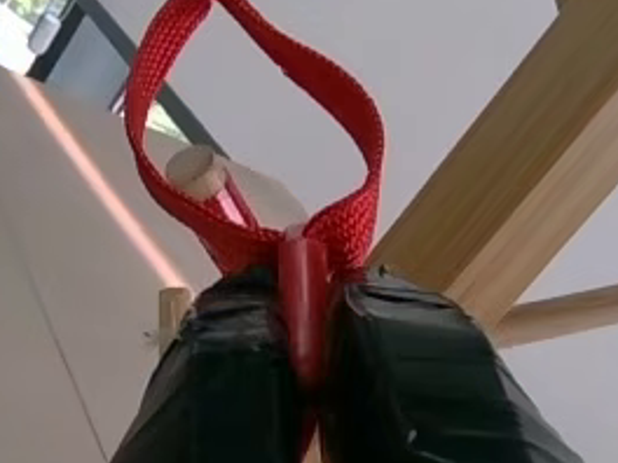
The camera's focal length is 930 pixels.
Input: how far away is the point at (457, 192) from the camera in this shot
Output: 7 in from the camera.
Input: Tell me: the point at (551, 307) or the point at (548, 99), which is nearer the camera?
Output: The point at (548, 99) sits closer.
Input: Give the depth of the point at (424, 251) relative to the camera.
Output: I'd say 7 in.
